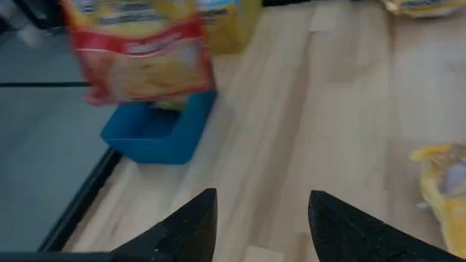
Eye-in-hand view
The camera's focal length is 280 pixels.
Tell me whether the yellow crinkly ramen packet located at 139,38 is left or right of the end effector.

left

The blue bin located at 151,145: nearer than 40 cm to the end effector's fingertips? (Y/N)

Y

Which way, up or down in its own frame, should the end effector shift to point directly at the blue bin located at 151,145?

down

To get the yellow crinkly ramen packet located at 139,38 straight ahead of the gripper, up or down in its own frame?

up

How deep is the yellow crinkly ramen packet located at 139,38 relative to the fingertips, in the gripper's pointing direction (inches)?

roughly 9 in

